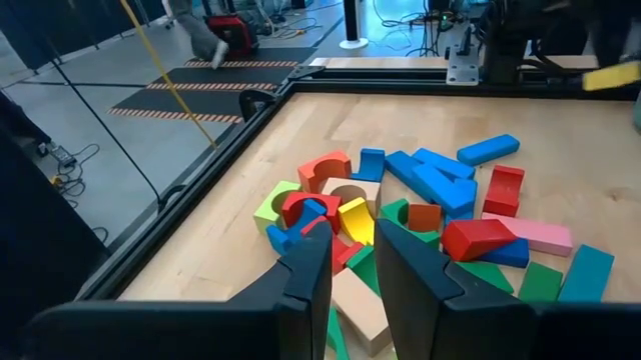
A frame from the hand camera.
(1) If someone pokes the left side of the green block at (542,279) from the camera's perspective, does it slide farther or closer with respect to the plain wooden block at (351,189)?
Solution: Farther
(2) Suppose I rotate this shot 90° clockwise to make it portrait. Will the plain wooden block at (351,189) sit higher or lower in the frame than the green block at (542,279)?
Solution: Higher
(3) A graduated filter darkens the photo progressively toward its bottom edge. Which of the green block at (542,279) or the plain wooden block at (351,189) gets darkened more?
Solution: The green block
